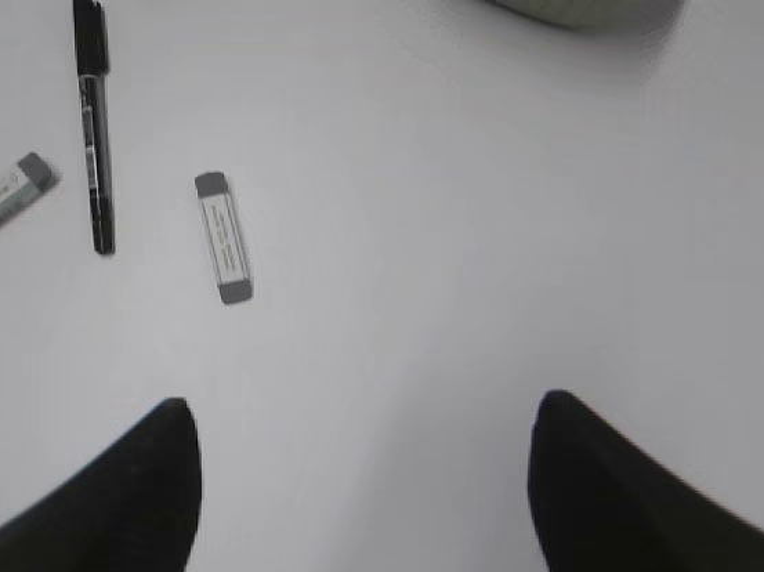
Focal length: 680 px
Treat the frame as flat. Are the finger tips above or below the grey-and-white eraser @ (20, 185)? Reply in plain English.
The finger tips appear below the grey-and-white eraser @ (20, 185) in the frame.
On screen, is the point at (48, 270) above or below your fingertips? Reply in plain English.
In the photo, the point at (48, 270) is above the fingertips.
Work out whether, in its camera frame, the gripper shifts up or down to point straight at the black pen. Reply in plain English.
That's a move up.
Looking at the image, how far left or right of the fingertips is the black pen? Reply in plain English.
Close to 5.4 inches left.
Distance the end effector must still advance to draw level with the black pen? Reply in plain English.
I'd say 10.9 inches.
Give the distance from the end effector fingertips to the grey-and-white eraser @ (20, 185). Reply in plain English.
Around 11.0 inches, I'd say.
